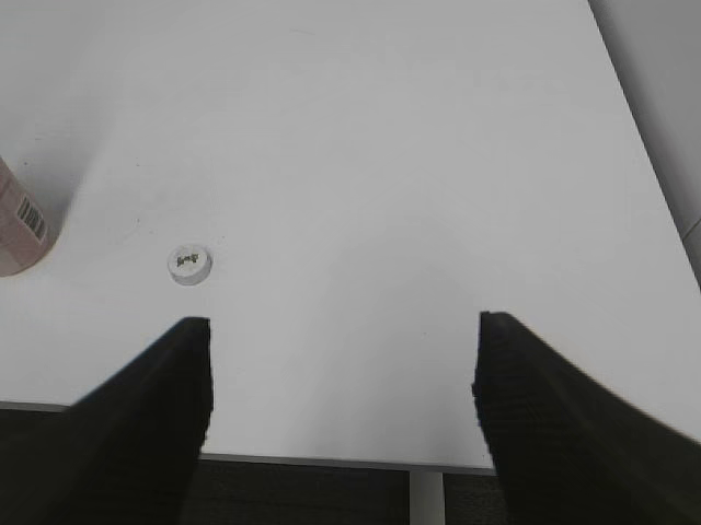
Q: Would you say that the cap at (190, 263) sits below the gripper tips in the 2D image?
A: No.
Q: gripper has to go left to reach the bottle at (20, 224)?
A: Yes.
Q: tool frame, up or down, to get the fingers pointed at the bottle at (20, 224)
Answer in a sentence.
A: To aim directly at the bottle at (20, 224), the end effector must shift, in its own frame, down.
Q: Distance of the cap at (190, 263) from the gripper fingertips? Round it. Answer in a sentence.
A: The separation between the fingertips and the cap at (190, 263) measures 30 centimetres.
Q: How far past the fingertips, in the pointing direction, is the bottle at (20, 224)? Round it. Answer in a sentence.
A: The gripper's remaining advance to be level with the bottle at (20, 224) is 25 centimetres.
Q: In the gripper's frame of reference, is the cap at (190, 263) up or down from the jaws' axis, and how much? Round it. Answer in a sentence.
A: The up/down move of the end effector in its own frame that lines it up with the cap at (190, 263) is 10 centimetres down.
